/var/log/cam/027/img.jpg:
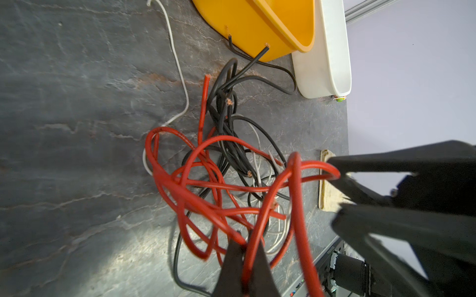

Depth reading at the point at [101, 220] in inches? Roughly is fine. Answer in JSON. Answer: {"answer_in": 4}
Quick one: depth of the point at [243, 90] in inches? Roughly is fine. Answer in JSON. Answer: {"answer_in": 8}
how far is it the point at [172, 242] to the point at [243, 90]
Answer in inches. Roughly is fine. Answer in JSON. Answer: {"answer_in": 7}
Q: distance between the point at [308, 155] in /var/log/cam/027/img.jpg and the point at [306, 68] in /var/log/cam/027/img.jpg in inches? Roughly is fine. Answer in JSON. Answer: {"answer_in": 6}
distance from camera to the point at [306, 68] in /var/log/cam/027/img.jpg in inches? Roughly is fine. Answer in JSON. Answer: {"answer_in": 11}
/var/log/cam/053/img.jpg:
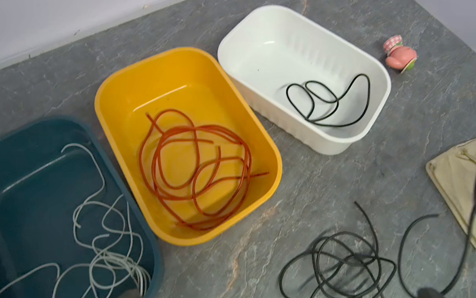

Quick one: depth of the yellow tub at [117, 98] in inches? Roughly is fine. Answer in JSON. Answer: {"answer_in": 16}
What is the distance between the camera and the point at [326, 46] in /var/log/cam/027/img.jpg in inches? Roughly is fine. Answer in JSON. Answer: {"answer_in": 10}
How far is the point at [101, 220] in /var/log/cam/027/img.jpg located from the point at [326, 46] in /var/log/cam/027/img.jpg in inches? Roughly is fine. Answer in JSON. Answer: {"answer_in": 13}
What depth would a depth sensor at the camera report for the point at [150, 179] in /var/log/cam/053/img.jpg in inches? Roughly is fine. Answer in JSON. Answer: {"answer_in": 15}
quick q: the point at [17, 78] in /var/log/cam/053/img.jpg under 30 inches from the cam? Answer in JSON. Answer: {"answer": true}
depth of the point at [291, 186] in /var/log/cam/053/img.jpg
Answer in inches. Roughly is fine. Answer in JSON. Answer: {"answer_in": 15}
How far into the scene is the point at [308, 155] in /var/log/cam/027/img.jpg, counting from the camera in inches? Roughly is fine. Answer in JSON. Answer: {"answer_in": 13}
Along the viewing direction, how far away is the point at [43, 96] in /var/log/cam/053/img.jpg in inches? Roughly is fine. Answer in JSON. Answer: {"answer_in": 18}
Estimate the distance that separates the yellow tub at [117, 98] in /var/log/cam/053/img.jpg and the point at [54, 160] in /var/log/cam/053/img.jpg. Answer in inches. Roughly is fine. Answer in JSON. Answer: {"answer_in": 4}
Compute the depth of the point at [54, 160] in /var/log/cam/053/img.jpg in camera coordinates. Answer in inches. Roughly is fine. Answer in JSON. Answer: {"answer_in": 16}
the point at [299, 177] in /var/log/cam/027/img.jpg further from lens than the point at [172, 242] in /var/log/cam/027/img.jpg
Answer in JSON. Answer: {"answer": false}
